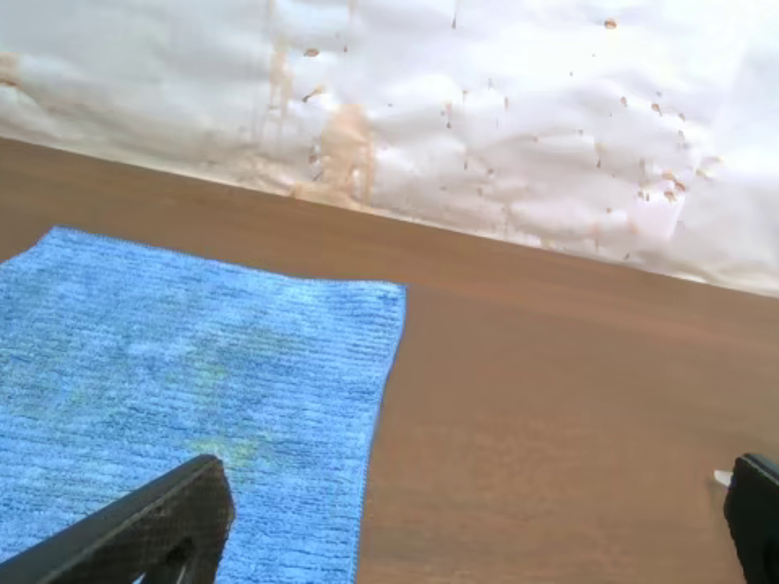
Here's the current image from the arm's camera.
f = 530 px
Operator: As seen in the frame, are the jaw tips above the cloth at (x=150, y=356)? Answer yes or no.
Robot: No.
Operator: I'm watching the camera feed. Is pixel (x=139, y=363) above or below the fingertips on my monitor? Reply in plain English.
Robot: In the picture, pixel (x=139, y=363) is above the fingertips.
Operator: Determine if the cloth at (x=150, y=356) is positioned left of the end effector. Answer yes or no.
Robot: yes
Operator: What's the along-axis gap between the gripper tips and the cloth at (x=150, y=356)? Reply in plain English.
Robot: The forward distance from the fingertips along the gripper's axis to the cloth at (x=150, y=356) is 0.199 meters.
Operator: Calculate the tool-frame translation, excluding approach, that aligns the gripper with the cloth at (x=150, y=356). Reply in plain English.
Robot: The in-plane displacement from the gripper axis to the cloth at (x=150, y=356) amounts to 0.217 meters to the left and 0.112 meters down.
